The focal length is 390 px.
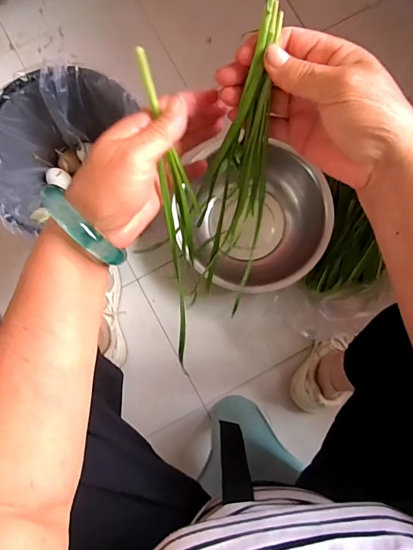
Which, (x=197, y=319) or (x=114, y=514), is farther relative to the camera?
(x=197, y=319)

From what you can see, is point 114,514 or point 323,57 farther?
point 114,514

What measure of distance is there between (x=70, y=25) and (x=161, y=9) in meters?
0.212

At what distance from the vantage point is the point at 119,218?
0.850 ft

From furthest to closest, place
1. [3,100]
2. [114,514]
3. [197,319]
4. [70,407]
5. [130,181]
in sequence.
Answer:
[197,319] > [3,100] > [114,514] > [70,407] > [130,181]

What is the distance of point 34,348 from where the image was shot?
0.255 meters

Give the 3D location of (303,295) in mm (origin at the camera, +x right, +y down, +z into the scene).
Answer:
(195, 41, 775)

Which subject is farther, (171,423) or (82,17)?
(82,17)

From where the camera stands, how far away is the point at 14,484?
0.253 metres

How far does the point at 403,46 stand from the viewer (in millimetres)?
884

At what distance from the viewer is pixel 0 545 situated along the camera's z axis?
22.6 cm

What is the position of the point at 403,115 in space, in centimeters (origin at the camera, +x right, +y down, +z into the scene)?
(11.9, -9.6, 23.3)

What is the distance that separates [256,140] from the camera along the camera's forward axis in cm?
29.5

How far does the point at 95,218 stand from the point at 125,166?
0.040 m

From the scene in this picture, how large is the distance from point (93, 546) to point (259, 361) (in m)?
0.550

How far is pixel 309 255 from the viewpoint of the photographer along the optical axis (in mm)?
754

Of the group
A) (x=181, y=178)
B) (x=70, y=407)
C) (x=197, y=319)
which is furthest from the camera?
(x=197, y=319)

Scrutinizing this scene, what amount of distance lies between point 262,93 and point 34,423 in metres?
0.275

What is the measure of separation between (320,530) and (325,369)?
48.5cm

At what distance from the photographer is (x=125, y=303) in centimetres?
83.0

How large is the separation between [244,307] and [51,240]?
610 mm

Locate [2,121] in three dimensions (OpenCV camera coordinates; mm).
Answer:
(-312, -235, 591)

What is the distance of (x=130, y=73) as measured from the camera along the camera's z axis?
868 millimetres
